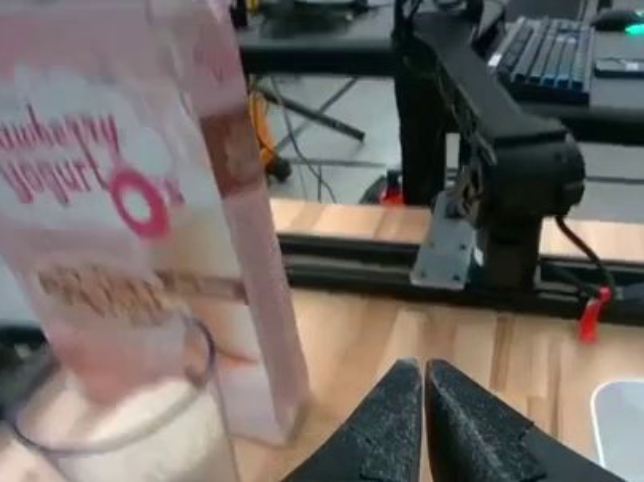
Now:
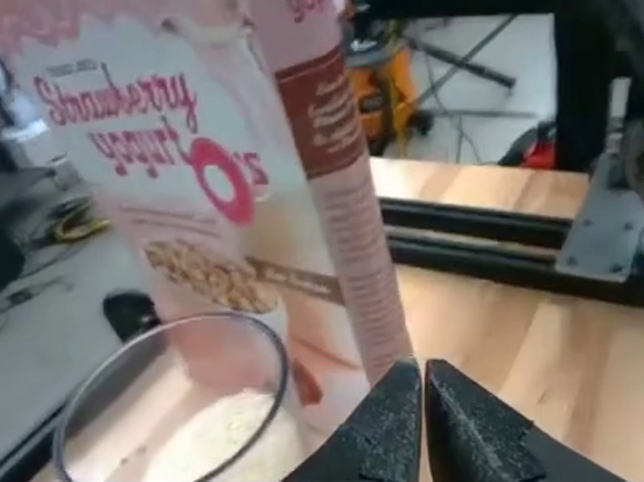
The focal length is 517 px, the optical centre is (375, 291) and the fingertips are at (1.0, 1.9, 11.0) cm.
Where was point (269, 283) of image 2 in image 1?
[175, 294]
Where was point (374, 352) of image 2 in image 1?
[271, 346]
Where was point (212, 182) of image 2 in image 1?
[128, 205]
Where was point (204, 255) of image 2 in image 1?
[108, 273]
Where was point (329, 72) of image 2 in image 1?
[240, 116]
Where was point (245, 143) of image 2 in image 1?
[167, 171]
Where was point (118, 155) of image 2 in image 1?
[27, 183]
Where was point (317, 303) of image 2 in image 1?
[220, 307]
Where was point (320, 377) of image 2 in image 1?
[221, 373]
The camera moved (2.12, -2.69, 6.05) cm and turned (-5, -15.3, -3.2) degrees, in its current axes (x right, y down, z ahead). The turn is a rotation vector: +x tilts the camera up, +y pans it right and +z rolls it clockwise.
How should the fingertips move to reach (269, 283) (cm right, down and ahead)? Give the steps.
In image 1: (175, 294)
Lens distortion: small
Without the rotation = (175, 294) rotated by (5, 15.3, 3.2) degrees = (323, 243)
Disparity in x = 323 - 269 = 54 px
Pixels from centre = 323 - 375 = -52 px
Depth = (focal length * move right - pixels from centre * move ahead) / disparity = (517 * 2.12 - (-52) * 6.05) / 54 = (1096.04 - (-314.6)) / 54 = 1410.64 / 54 = 26.1 cm
Right of the camera = (x - centre x) * depth / focal length = (269 - 375) * 26.1 / 517 = -5.4 cm
Down from the camera = (y - centre y) * depth / focal length = (283 - 291) * 26.1 / 517 = -0.4 cm
From the fingertips = (right, down, depth) - fingertips = (-5.4, -0.4, 26.1) - (1.0, 1.9, 11.0) = (-6.4, -2.3, 15.1) cm
Between the fingers? no
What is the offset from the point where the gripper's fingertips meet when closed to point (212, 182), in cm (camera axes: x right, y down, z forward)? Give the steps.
In image 1: (128, 205)
Lens distortion: small
Without the rotation = (128, 205) rotated by (5, 15.3, 3.2) degrees = (285, 158)
Disparity in x = 285 - 212 = 73 px
Pixels from centre = 285 - 375 = -90 px
Depth = (focal length * move right - pixels from centre * move ahead) / disparity = (517 * 2.12 - (-90) * 6.05) / 73 = (1096.04 - (-544.5)) / 73 = 1640.54 / 73 = 22.5 cm
Right of the camera = (x - centre x) * depth / focal length = (212 - 375) * 22.5 / 517 = -7.1 cm
Down from the camera = (y - centre y) * depth / focal length = (182 - 291) * 22.5 / 517 = -4.7 cm
From the fingertips = (right, down, depth) - fingertips = (-7.1, -4.7, 22.5) - (1.0, 1.9, 11.0) = (-8.1, -6.6, 11.5) cm
Between the fingers? no
